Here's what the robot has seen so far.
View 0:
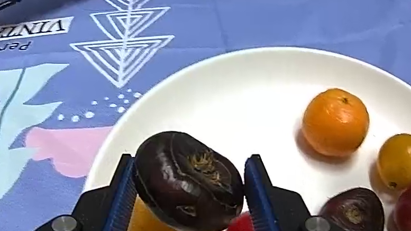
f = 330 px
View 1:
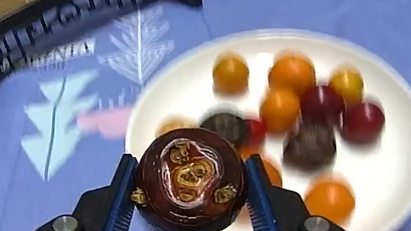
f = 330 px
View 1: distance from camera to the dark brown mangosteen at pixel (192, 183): 10 cm
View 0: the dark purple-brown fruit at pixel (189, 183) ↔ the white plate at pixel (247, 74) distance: 15 cm
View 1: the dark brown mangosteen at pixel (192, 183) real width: 4 cm
